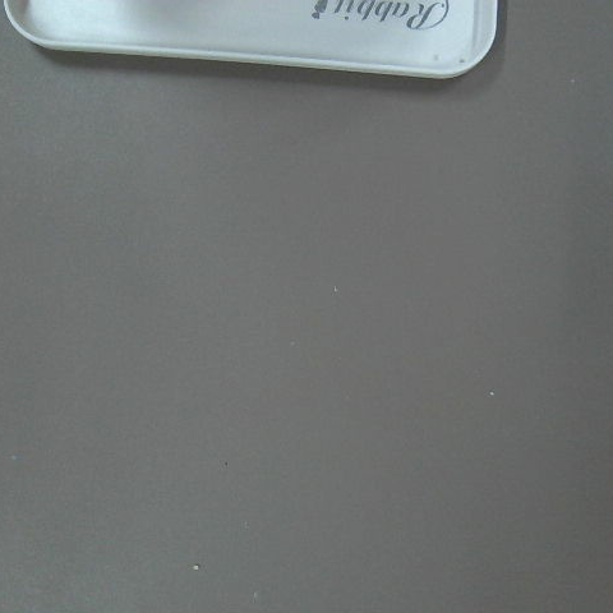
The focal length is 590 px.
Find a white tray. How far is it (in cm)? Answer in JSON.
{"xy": [416, 38], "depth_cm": 37.6}
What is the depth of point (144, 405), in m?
0.352
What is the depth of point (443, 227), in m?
0.369
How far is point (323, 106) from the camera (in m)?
0.374
